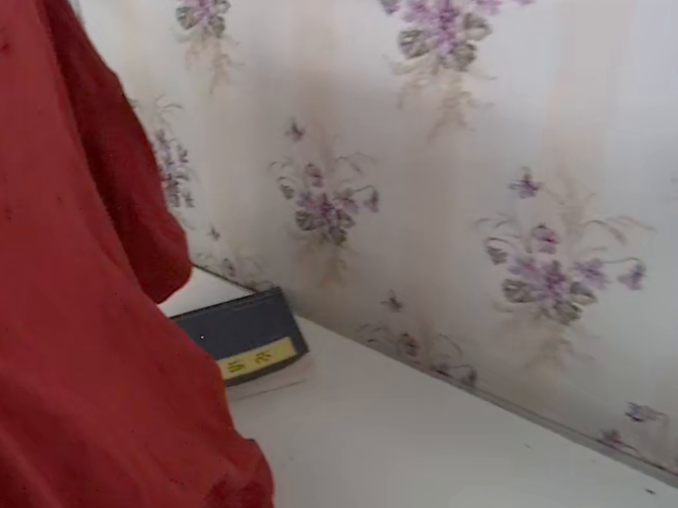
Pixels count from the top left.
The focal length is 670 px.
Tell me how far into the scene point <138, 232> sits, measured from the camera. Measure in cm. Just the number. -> 55.9
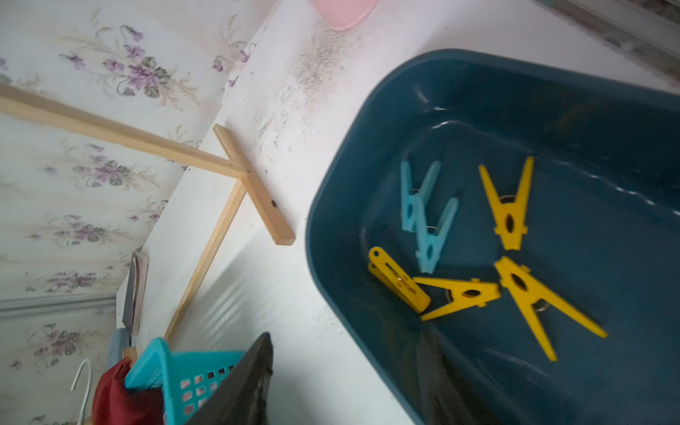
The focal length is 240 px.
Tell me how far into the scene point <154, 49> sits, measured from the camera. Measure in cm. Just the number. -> 40.5
